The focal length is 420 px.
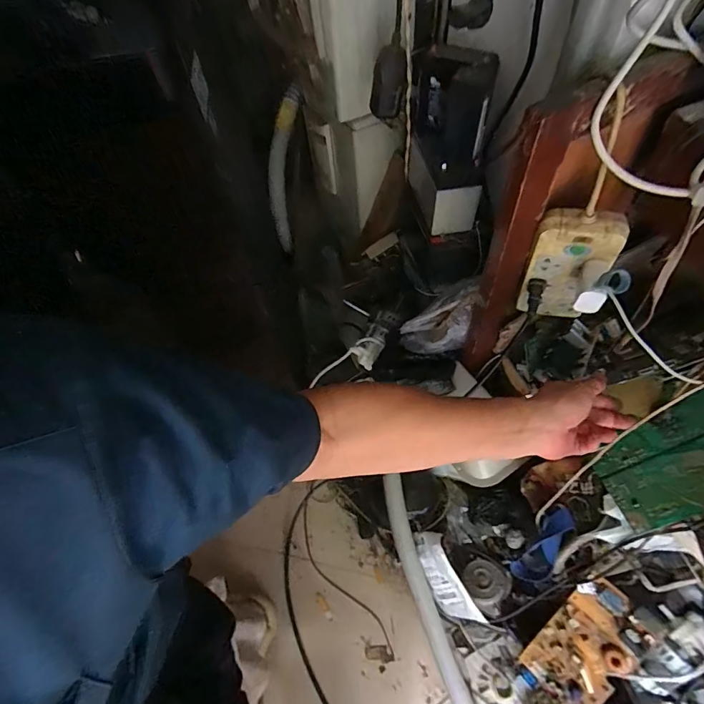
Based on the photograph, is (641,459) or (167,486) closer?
(167,486)

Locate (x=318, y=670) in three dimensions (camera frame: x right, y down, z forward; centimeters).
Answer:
(-6.2, 58.2, 76.5)

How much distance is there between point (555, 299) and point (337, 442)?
1.217 feet

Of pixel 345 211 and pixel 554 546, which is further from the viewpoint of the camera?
pixel 345 211

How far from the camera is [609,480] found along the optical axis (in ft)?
1.807

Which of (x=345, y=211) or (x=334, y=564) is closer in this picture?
(x=334, y=564)

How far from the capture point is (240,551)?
3.132 feet

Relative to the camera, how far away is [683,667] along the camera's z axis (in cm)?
56.0

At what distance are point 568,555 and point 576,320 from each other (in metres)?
0.349

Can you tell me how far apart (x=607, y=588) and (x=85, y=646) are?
26.38 inches

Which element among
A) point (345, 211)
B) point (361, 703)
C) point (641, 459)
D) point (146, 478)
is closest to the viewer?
point (146, 478)

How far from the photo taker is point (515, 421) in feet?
1.454

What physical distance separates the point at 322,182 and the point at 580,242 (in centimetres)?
69.6

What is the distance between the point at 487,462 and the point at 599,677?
1.089 ft

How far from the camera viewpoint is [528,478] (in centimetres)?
61.1

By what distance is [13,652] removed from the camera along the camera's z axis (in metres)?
0.178

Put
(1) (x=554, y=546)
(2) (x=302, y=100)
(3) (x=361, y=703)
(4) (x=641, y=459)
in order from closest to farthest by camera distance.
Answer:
(4) (x=641, y=459) < (1) (x=554, y=546) < (3) (x=361, y=703) < (2) (x=302, y=100)

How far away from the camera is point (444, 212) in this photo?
0.613m

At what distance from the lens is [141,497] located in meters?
0.210

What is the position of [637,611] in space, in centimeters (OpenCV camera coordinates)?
(39.6, 36.0, 58.1)

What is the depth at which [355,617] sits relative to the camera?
0.801m

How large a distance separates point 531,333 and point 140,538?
1.877 ft

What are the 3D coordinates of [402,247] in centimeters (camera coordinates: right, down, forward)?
(10.1, -21.1, 84.3)
